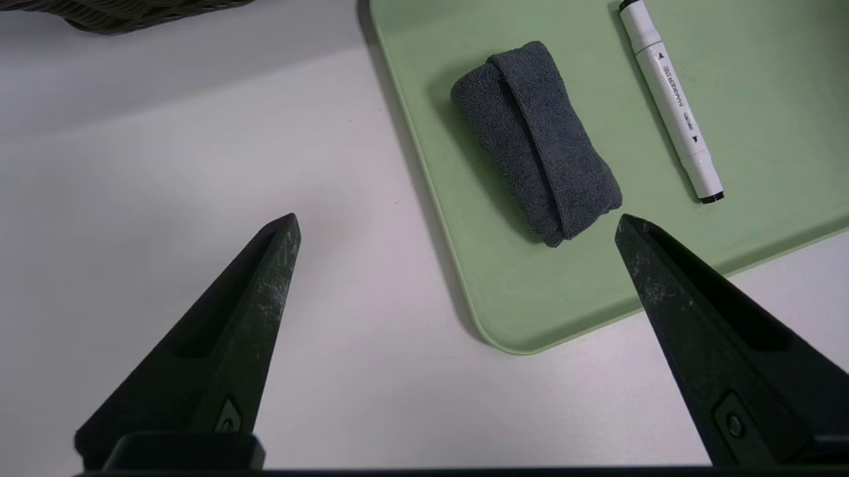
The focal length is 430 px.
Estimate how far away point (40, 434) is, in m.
0.24
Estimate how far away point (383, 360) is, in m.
0.27
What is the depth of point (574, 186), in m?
0.25
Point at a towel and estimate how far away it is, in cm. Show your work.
Location: (537, 140)
Edges: (489, 57), (592, 224)
Apparent span = √((592 - 489)² + (224 - 57)²) = 196 px
True span ≈ 11.5 cm
Depth = focal length · true span / apparent span = 430 · 11.5 / 196 = 25.2 cm
